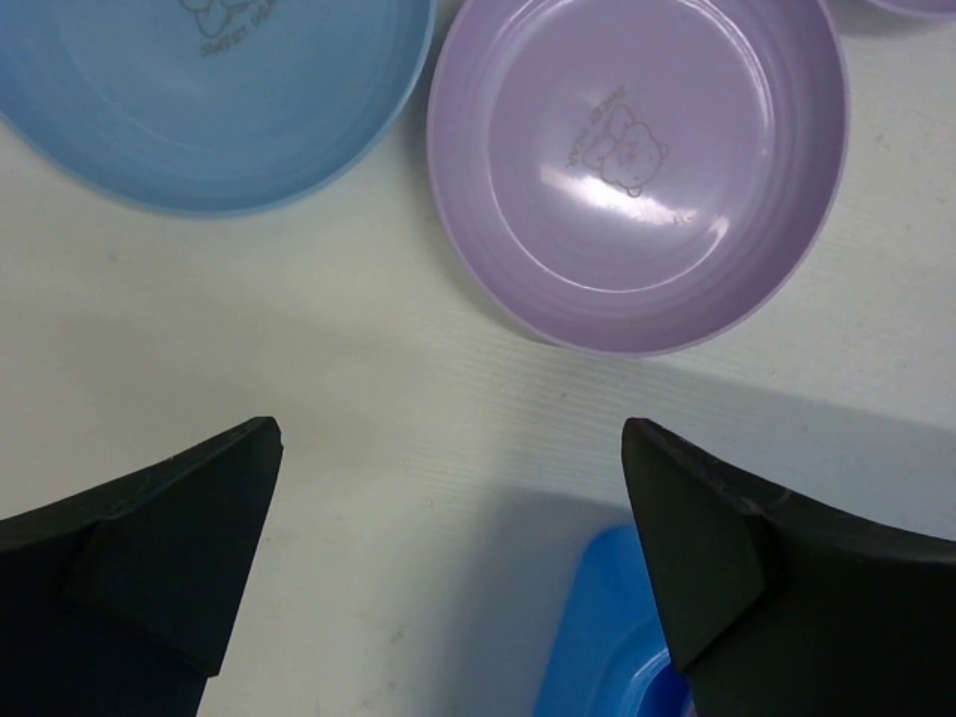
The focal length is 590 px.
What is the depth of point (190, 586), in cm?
10.0
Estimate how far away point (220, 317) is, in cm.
28.6
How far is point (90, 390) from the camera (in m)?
0.288
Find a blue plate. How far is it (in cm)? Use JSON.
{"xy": [184, 105], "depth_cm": 26.0}
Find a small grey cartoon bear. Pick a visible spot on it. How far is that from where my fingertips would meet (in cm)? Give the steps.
Where the fingertips would meet: pixel (458, 430), depth: about 14.9 cm
Small grey cartoon bear: pixel (625, 153), depth: about 28.6 cm
Ahead = object depth - fingertip depth = 28.6 - 14.9 = 13.7 cm
Right of the fingertips: about 7.6 cm
Down from the fingertips: about -12.1 cm
Distance = sqrt(ahead^2 + right^2 + down^2) = sqrt(13.7^2 + 7.6^2 + (-12.1)^2) = 19.8 cm
